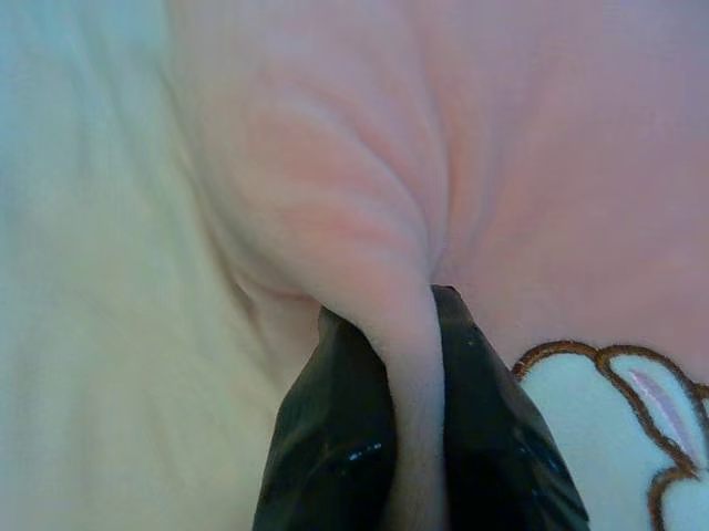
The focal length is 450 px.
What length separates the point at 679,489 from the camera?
9.0 centimetres

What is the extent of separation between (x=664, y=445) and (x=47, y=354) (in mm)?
195

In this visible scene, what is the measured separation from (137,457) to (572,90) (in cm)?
17.0

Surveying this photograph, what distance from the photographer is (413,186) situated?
0.309ft

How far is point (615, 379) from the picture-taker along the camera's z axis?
100mm

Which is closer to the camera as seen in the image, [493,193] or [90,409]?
[493,193]

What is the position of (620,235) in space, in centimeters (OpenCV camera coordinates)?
(6.2, -0.8, 10.7)

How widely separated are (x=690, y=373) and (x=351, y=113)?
9.3 cm

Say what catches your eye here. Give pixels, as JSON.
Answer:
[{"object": "pink pillow", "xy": [422, 199]}]

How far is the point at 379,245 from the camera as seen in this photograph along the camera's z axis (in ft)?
0.234

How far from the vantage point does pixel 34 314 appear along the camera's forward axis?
0.176m

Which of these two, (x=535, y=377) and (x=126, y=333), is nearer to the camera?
(x=535, y=377)

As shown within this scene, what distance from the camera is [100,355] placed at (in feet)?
0.552

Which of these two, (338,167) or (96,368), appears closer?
(338,167)

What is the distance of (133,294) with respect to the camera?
0.176m

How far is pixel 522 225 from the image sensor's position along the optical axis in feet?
0.350

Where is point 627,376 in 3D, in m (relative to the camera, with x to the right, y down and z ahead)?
(0.059, 0.024, 0.100)
